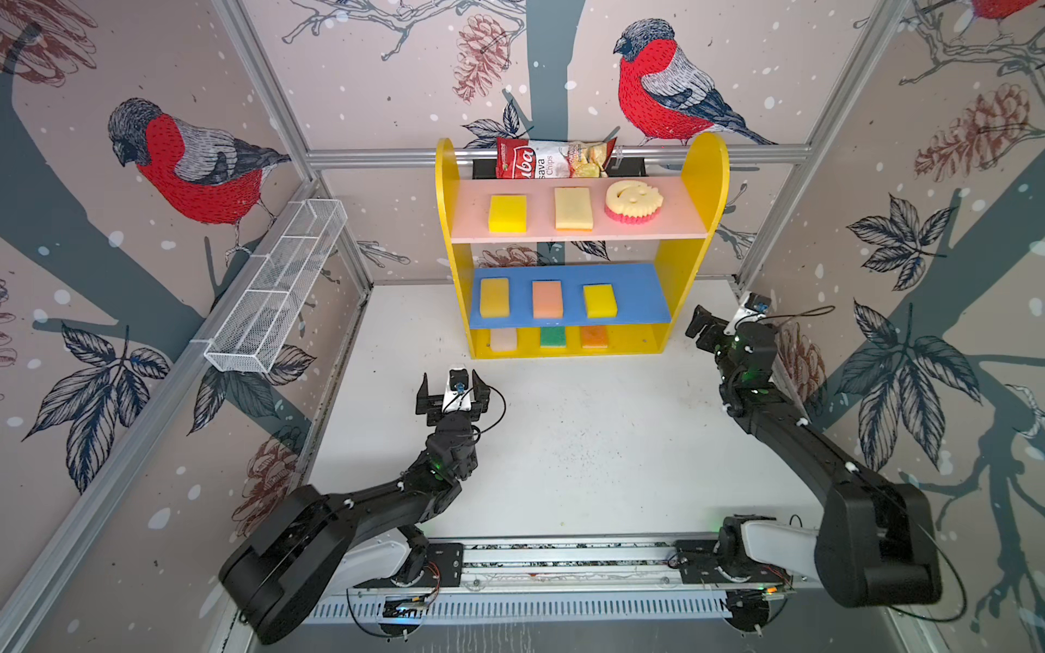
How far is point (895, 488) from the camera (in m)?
0.435
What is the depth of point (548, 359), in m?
1.050
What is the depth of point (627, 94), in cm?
87.6
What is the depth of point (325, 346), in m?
1.132
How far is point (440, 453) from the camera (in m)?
0.607
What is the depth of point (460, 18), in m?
0.769
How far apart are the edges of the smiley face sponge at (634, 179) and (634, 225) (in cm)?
10.4
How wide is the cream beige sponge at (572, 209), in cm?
7.8
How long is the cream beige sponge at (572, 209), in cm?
12.3
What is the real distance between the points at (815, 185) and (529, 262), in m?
0.769
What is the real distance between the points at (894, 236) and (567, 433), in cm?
74.7
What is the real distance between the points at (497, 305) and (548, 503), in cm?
45.3
